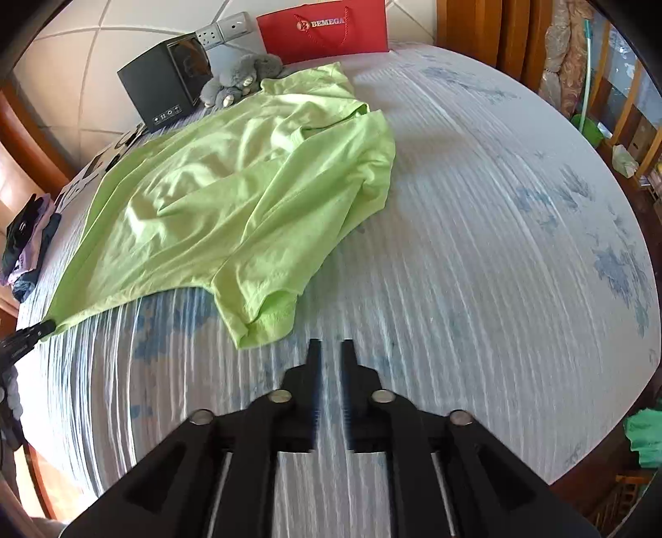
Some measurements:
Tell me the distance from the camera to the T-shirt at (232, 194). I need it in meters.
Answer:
About 0.236 metres
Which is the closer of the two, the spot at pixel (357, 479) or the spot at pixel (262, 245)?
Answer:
The spot at pixel (357, 479)
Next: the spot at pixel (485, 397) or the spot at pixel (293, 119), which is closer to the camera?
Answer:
The spot at pixel (485, 397)
